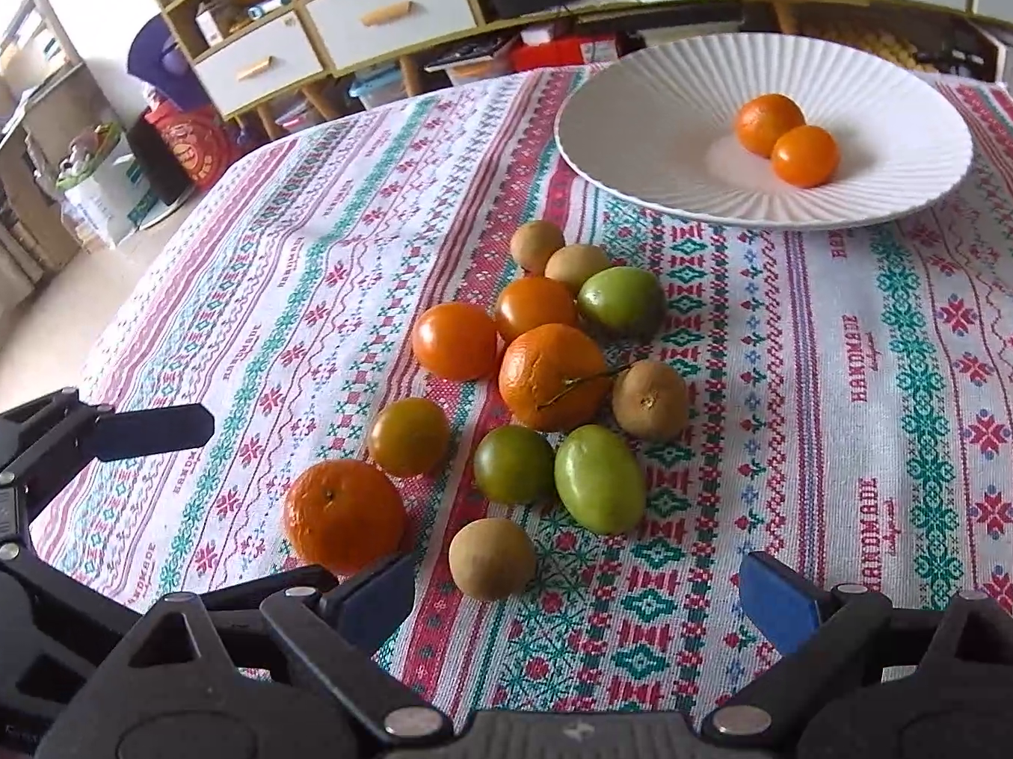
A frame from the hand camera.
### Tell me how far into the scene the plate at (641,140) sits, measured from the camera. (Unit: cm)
27 cm

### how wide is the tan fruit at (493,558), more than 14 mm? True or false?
True

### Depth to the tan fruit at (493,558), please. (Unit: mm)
164 mm

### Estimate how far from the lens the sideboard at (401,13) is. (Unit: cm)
89 cm

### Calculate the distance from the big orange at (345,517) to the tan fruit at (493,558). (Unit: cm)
5 cm

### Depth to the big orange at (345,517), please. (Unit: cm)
17 cm

